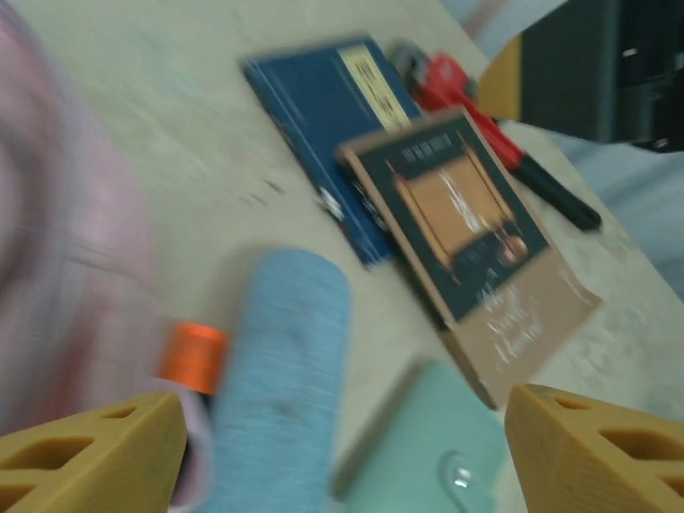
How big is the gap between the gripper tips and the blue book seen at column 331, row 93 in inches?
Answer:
11.4
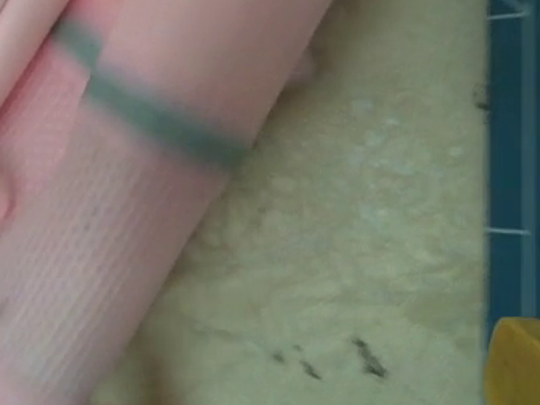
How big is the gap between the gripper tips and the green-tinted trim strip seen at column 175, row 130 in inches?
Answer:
2.0
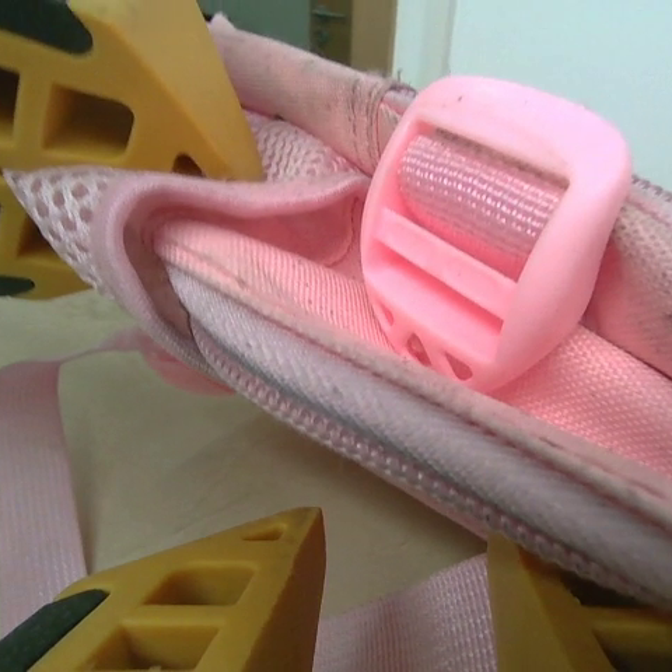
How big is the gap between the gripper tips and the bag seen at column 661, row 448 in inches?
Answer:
1.8
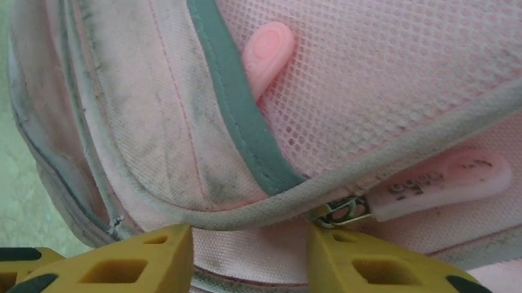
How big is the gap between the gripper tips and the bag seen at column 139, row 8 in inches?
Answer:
3.3
